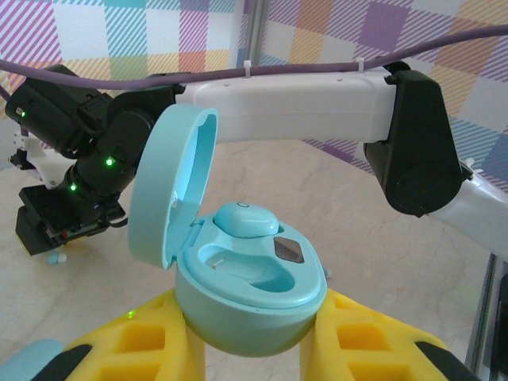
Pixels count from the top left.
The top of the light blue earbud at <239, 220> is 273 millimeters above the work surface.
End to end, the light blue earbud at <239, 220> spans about 20 millimeters.
